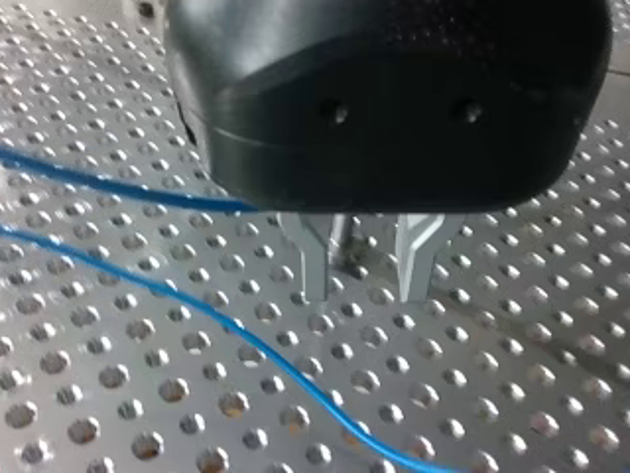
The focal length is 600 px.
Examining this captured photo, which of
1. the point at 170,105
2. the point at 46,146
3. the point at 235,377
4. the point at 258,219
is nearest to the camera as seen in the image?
the point at 235,377

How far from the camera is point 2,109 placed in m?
0.30

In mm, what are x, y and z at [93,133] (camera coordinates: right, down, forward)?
(-106, -49, 289)

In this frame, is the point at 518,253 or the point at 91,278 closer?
the point at 91,278

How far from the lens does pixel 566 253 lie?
0.26m

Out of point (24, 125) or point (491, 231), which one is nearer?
point (491, 231)

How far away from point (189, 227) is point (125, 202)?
0.105 feet

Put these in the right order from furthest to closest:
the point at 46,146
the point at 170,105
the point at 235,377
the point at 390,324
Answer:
the point at 170,105
the point at 46,146
the point at 390,324
the point at 235,377

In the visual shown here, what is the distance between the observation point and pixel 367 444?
0.615 feet

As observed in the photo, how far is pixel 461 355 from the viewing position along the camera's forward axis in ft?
0.71

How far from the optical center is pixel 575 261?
0.845 ft

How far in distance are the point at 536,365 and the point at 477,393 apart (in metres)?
0.03

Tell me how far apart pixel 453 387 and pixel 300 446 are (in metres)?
0.06

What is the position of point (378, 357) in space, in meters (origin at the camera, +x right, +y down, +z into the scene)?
(0.023, 0.043, 0.211)

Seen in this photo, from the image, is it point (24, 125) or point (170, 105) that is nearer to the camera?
point (24, 125)

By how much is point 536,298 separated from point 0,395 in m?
0.20

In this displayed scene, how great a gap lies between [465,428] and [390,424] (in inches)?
0.98

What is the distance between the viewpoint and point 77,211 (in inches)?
9.96

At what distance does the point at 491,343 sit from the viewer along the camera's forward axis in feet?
0.72

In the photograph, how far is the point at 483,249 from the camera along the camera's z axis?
0.846 ft

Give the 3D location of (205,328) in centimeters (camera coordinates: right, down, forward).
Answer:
(-3.9, 3.3, 21.3)

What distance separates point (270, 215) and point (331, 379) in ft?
0.27

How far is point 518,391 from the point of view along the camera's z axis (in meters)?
0.21
